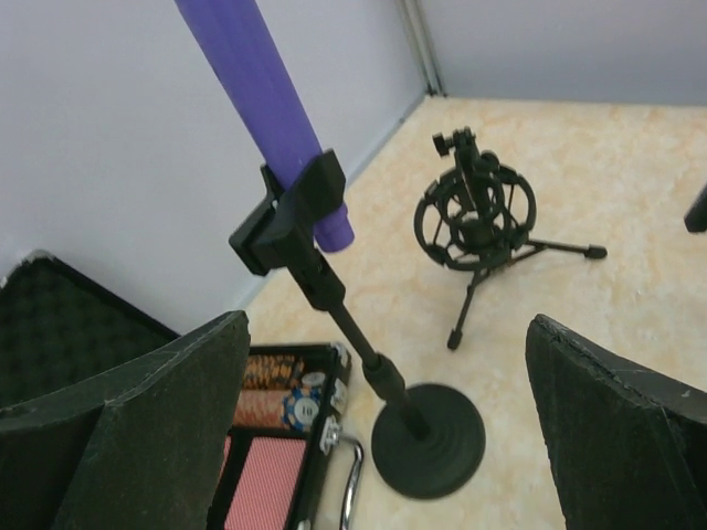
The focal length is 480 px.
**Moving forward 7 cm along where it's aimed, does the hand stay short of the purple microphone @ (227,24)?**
yes

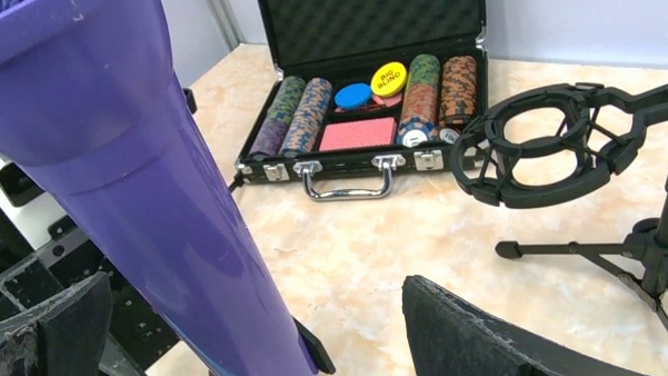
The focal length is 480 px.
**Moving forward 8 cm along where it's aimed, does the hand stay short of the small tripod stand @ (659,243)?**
yes

